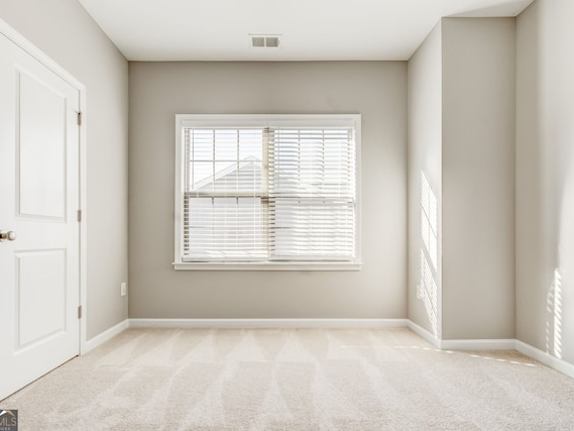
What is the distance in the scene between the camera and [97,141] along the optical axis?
3.74 m

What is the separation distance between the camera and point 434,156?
386 cm

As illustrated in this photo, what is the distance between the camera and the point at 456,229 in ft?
12.1

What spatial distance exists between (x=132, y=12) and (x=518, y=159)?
3.31 meters

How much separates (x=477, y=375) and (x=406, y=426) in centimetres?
105

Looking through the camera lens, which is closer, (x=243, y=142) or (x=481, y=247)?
(x=481, y=247)

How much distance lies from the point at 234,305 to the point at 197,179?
1.33 metres

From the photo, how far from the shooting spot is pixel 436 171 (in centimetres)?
381

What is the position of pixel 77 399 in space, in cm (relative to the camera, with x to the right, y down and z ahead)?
(-119, 104, 250)

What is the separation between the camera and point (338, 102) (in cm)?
457

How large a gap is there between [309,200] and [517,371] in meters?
2.33

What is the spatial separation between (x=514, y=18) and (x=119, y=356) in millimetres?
4165

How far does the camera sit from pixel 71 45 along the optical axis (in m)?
3.27

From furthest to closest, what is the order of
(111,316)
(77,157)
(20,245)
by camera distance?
(111,316) → (77,157) → (20,245)

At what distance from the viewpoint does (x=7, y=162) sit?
8.18ft

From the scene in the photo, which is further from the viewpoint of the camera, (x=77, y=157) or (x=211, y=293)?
(x=211, y=293)

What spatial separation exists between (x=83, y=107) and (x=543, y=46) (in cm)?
351

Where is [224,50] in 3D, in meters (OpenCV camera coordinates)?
(-0.60, -1.58, 4.28)

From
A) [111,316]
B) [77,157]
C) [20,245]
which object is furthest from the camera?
[111,316]

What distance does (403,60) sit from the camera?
457 cm

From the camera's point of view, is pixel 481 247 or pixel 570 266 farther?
pixel 481 247

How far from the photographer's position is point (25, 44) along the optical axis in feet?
8.73

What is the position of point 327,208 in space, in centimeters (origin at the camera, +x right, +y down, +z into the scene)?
(41, -7, 456)
